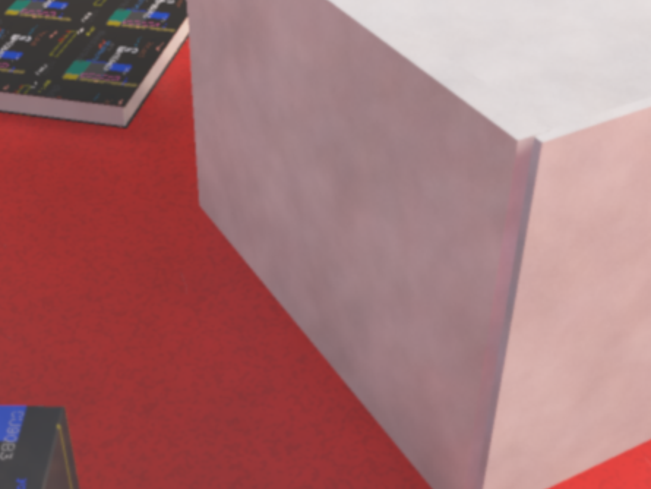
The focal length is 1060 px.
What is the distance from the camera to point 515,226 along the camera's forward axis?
0.318m

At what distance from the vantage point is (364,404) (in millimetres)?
443

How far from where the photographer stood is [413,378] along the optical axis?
397 mm

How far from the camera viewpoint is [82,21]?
68.3cm

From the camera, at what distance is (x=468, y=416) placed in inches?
14.53

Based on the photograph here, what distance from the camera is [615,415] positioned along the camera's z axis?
16.06 inches

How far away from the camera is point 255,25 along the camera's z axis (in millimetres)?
424

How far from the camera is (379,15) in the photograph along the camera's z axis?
0.357 metres
